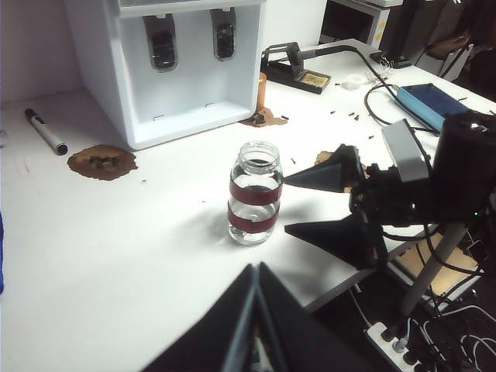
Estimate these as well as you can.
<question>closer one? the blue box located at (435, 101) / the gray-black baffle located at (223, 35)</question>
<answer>gray-black baffle</answer>
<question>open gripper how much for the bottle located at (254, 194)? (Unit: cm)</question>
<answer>6.0</answer>
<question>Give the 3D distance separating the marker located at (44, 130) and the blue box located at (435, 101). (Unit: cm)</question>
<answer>74.8</answer>
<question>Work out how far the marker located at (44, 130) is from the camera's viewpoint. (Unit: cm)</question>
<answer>60.6</answer>
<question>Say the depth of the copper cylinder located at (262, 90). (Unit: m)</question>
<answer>0.700</answer>
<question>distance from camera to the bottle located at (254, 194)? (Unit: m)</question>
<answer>0.392</answer>
